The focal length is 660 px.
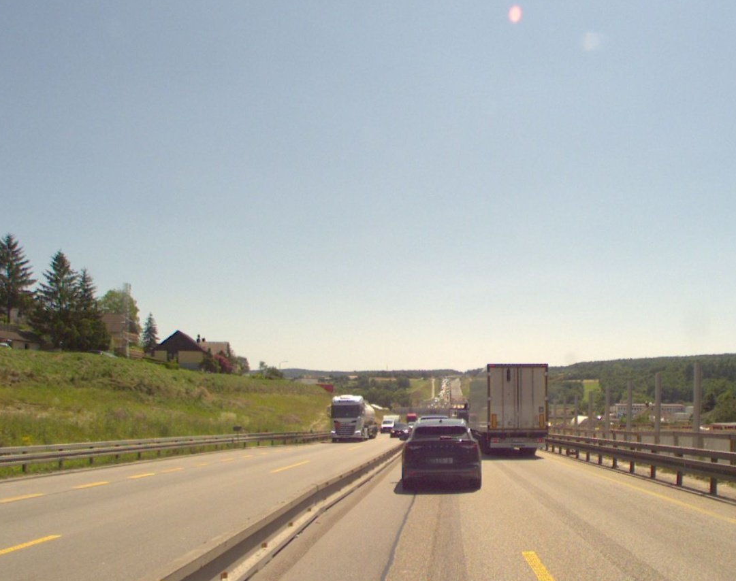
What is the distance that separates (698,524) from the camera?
8.77 meters

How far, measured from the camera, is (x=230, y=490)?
1539 centimetres

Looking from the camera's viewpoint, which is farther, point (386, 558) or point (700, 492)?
point (700, 492)

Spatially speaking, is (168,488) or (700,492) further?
(168,488)

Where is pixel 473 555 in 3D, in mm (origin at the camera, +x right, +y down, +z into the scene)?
(1192, 2898, 6906)

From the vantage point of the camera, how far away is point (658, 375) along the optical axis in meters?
30.6

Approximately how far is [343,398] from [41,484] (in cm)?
3463

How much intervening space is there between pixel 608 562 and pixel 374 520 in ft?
14.5

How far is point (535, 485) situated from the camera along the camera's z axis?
586 inches

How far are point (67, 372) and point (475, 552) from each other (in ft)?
249

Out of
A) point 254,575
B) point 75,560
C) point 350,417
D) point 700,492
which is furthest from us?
point 350,417

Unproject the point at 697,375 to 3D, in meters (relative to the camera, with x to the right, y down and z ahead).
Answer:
(13.55, 3.32, 25.65)

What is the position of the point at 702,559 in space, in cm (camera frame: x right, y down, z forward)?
(365, 284, 646)

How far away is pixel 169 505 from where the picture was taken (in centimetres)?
1268

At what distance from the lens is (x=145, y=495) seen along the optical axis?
14743mm

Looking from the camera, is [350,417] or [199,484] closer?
[199,484]

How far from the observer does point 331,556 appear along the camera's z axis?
724 centimetres

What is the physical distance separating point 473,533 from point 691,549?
2.75 meters

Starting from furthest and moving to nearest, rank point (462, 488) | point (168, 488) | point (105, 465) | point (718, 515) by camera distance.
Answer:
1. point (105, 465)
2. point (168, 488)
3. point (462, 488)
4. point (718, 515)

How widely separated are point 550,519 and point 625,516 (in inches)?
49.1

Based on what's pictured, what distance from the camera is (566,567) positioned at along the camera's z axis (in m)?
6.25

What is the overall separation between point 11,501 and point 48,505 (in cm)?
134

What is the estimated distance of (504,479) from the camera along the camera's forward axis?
16.6 meters
